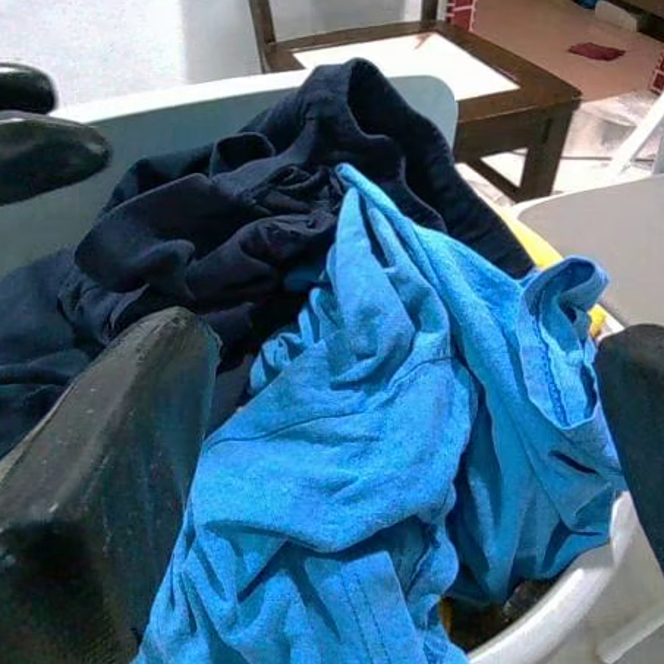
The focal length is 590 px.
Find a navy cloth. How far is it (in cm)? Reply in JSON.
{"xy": [417, 455], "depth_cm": 20.5}
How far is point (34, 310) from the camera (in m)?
0.284
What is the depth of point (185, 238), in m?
0.260
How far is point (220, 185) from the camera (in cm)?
26.0
